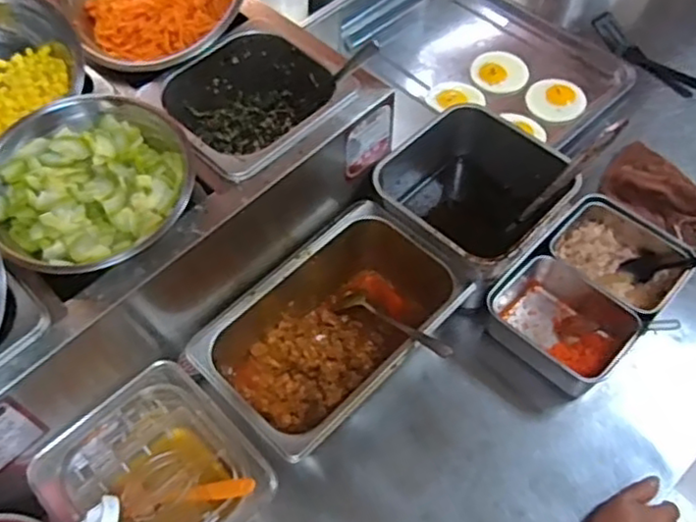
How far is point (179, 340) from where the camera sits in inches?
26.32

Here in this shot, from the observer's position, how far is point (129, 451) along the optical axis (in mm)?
588

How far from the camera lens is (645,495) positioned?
64.8 centimetres

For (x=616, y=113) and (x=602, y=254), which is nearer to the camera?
(x=602, y=254)

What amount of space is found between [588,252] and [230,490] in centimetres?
48.3

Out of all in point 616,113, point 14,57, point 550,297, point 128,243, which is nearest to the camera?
point 128,243

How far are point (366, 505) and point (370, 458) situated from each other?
0.046 metres

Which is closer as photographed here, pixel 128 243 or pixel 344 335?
pixel 128 243

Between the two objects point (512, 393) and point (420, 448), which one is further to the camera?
point (512, 393)

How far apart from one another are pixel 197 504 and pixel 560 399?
1.300 ft

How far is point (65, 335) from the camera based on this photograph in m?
0.535

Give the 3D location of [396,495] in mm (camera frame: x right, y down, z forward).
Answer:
(47, 229, 653)

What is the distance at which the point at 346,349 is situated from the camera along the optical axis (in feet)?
2.357

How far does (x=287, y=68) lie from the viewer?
715mm

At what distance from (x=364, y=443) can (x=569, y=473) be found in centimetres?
20.7

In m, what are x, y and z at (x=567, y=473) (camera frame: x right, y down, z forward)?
(0.219, 0.212, 0.666)

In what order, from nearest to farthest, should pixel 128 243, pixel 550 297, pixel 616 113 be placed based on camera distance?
pixel 128 243
pixel 550 297
pixel 616 113

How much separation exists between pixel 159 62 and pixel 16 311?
0.977 ft

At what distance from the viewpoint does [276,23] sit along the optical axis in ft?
2.371

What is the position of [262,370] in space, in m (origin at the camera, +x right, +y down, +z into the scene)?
(-0.090, 0.115, 0.701)

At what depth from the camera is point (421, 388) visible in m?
0.720

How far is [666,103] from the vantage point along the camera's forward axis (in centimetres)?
97.3

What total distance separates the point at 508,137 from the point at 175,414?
0.469 metres
